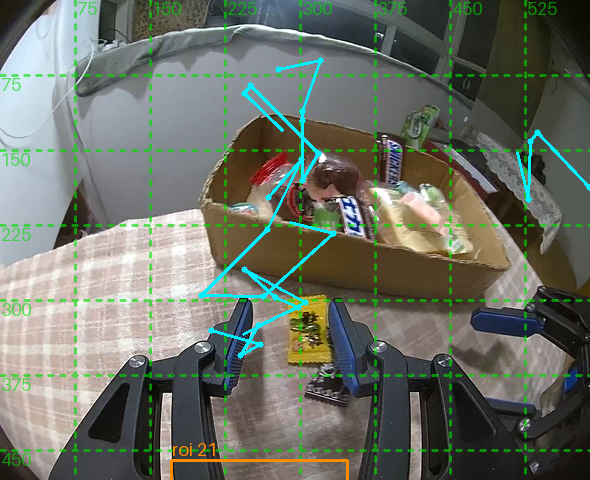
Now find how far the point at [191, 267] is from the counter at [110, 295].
0.075 m
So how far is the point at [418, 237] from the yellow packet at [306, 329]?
0.115 m
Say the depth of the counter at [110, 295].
0.135 m
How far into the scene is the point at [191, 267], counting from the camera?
0.166 m
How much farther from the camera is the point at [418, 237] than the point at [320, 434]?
0.062 m
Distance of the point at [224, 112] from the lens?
0.488 m
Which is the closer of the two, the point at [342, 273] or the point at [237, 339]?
the point at [237, 339]
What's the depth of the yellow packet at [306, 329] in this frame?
0.139 m
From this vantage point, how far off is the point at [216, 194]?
0.148 m
